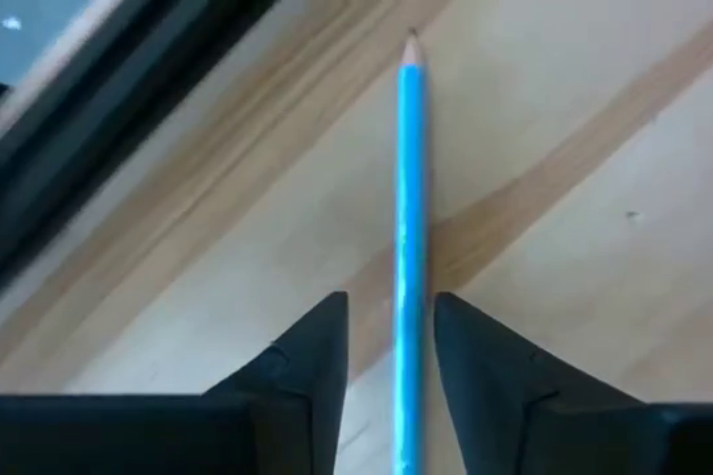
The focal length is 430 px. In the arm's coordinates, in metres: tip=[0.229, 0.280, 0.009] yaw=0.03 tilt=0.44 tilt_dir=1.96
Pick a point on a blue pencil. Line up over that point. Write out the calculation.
Blue pencil: pixel (409, 238)
Spot straight below the gripper: (398, 314)
Offset right in the picture ≈ 0.004 m
Offset up in the picture ≈ 0.020 m
Picture right, in the arm's axes = (cos(yaw), sin(yaw)) = (cos(0.03), sin(0.03)) = (1.000, 0.030)
Picture up, in the arm's axes = (-sin(yaw), cos(yaw)) = (-0.030, 1.000)
Move = offset right × picture right + offset up × picture up = 0.004 × (1.000, 0.030) + 0.020 × (-0.030, 1.000) = (0.003, 0.020) m
New position = tip + move = (0.229, 0.280) + (0.003, 0.020) = (0.232, 0.300) m
Length of the move = √(0.003² + 0.020²) = 0.02022 m
Lined up to begin with (within 0.02 m)? 0.02022 ≥ 0.02, so no
